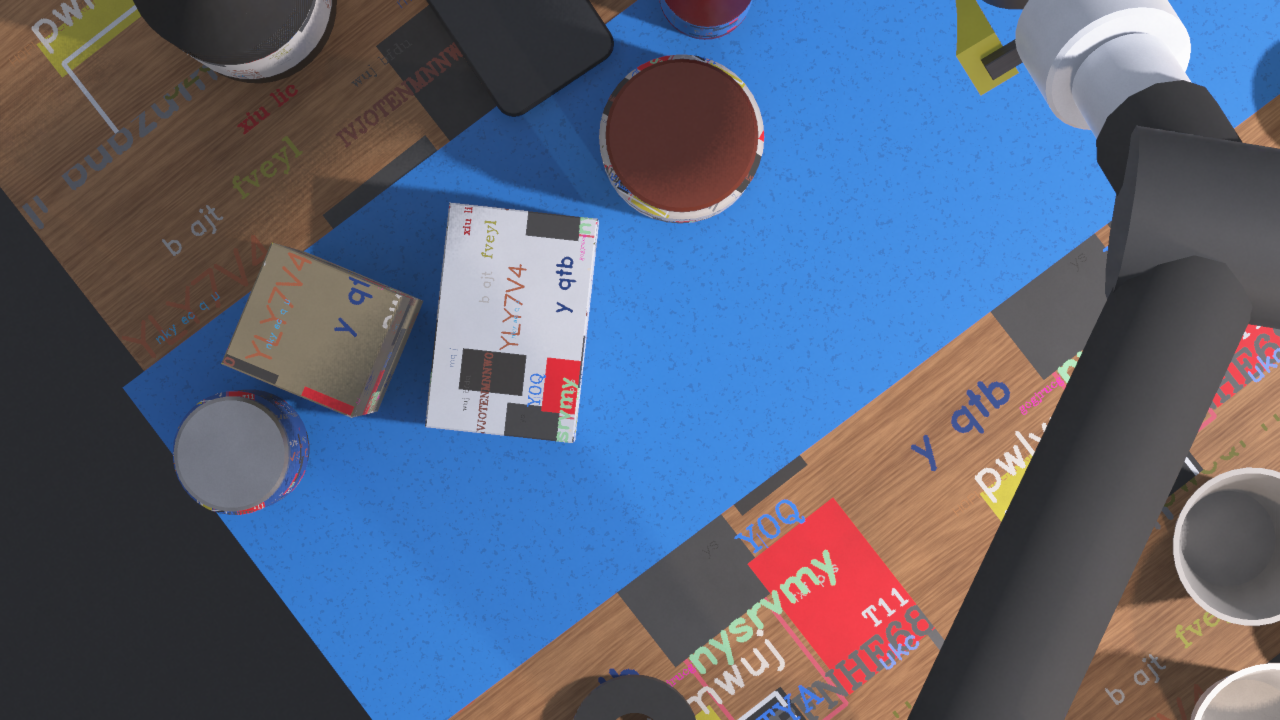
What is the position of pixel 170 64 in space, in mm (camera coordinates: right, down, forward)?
(-258, -162, 2342)

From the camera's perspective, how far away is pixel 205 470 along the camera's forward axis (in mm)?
2228

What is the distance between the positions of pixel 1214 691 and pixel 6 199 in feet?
4.165

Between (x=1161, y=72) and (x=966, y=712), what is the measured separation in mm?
335

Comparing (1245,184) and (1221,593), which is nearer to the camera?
(1245,184)

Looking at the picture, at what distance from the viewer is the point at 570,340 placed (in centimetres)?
227.4

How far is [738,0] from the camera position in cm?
221.7

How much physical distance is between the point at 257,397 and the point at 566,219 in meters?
0.190

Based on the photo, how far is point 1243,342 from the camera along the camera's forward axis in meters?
2.342

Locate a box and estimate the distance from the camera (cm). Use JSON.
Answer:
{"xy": [322, 331], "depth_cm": 212.8}

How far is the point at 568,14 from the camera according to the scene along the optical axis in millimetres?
2332

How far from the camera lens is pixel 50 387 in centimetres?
319.9

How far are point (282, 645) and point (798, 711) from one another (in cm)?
92.8

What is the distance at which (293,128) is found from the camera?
2.342m

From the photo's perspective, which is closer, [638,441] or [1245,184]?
[1245,184]

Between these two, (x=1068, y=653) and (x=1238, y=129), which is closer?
(x=1068, y=653)

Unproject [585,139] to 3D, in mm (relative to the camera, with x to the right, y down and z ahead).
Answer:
(-30, -121, 2341)

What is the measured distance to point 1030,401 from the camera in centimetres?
234.2
